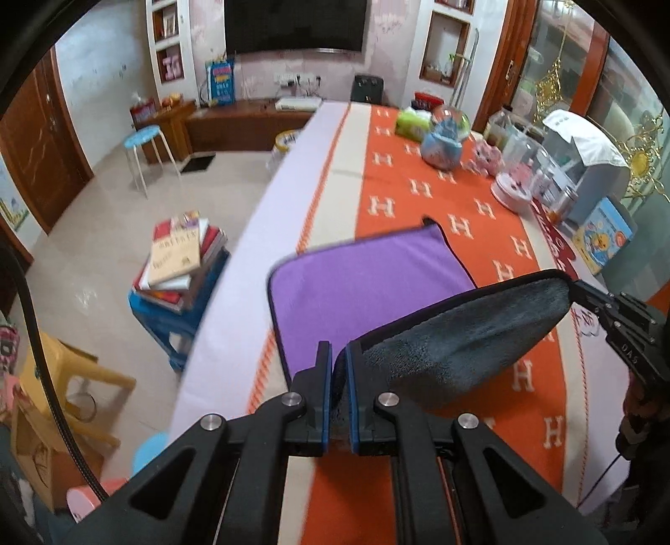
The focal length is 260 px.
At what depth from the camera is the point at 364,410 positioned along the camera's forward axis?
74 millimetres

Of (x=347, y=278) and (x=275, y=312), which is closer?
(x=275, y=312)

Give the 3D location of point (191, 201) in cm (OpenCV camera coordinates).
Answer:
(-98.5, -57.4, 152.6)

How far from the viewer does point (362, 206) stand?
0.425 m

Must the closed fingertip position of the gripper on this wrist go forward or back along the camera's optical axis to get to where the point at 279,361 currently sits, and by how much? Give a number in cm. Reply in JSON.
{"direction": "forward", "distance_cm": 14.4}

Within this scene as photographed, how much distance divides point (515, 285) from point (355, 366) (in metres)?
0.144

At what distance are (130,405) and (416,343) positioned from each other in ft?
4.260

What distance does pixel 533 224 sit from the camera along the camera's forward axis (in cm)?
46.3

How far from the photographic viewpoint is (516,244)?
16.42 inches

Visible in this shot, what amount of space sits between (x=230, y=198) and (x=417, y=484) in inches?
69.42

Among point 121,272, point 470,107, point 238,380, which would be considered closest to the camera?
point 238,380

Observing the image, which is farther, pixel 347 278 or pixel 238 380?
pixel 347 278

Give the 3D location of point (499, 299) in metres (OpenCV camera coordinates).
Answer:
(0.117, 0.011, 0.155)

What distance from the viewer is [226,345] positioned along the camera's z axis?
0.279 meters

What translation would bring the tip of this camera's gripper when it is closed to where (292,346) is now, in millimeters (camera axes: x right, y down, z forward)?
(-45, 35, 149)

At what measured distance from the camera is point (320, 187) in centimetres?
44.8

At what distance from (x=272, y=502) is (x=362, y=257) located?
1.089 ft

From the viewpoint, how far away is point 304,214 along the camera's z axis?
40.6 cm

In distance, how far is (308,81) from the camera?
5.312ft

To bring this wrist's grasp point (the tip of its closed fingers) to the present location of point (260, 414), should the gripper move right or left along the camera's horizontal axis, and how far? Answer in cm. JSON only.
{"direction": "left", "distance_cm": 2.2}

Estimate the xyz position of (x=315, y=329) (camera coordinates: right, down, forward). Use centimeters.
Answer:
(-2.0, 5.2, 29.4)

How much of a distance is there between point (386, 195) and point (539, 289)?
13.35 inches

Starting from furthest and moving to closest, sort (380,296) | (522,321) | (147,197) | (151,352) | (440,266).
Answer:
(147,197) > (151,352) > (440,266) > (380,296) > (522,321)

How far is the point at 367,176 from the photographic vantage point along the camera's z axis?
478mm

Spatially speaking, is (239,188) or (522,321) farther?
(239,188)

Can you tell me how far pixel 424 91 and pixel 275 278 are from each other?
79.53 inches

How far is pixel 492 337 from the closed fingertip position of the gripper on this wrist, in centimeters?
12.2
